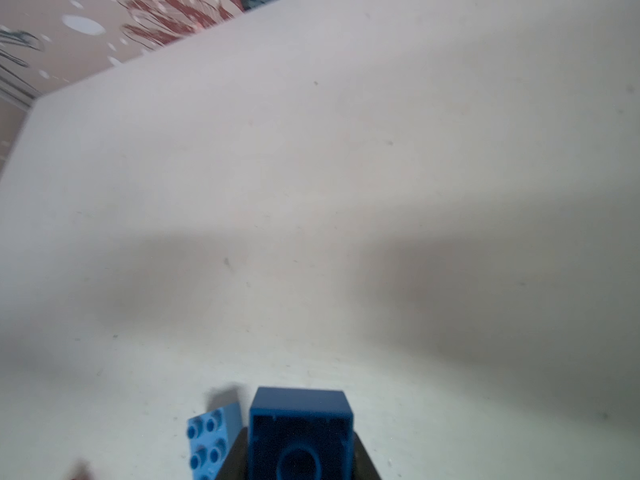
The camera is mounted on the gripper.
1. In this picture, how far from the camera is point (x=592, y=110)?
Around 7.2 in
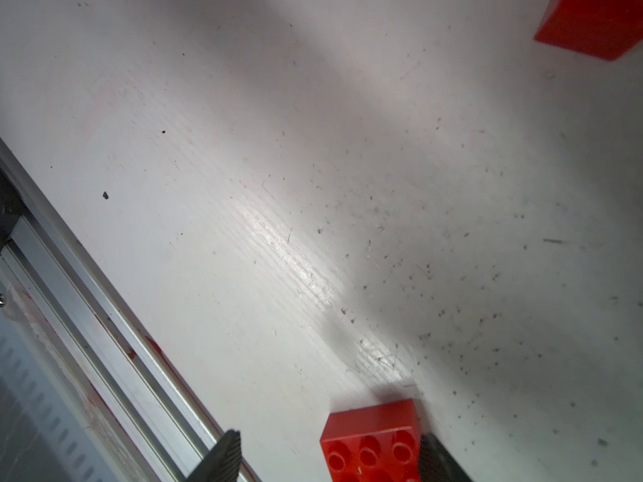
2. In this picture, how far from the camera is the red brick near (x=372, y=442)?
Around 5.0 in
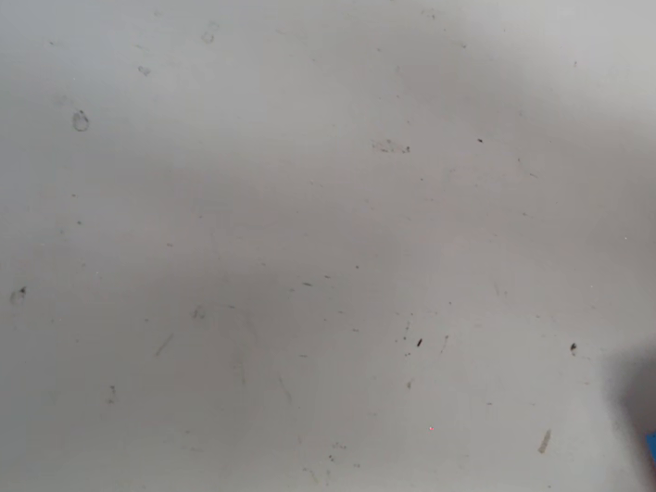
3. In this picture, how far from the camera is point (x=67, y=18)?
Around 8.0 in
